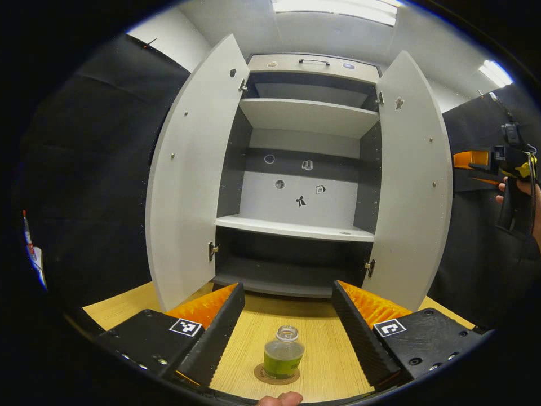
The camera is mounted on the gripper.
| distance the spot at pixel 353,207 to the cabinet shelves @ 296,228 | 13 inches |
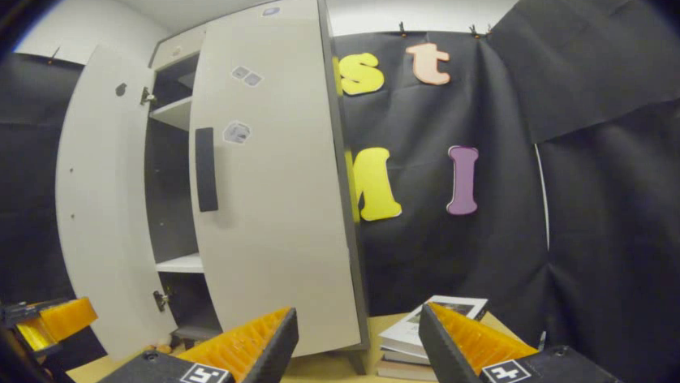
| distance the books @ 412,342 to the spot at pixel 264,98 | 28 inches |
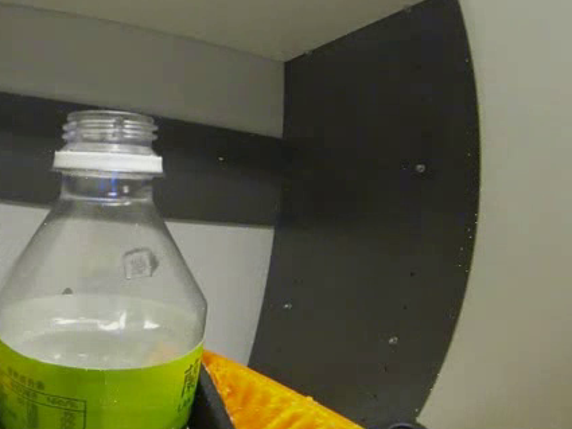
| distance the spot at pixel 195,77 to the bottle @ 98,347 | 15 inches |
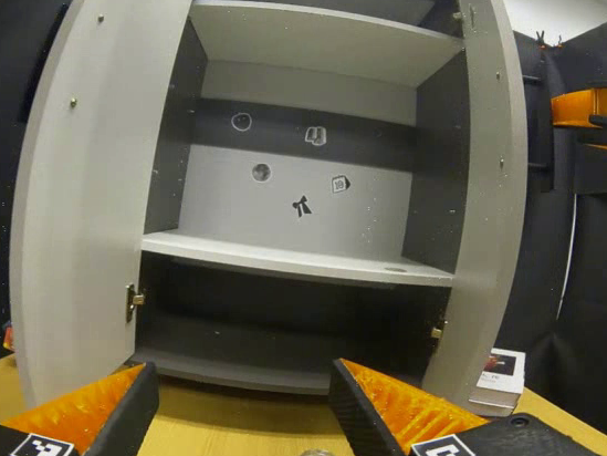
| distance the grey cabinet @ 315,141 to the cabinet shelves @ 305,261 | 14 inches |
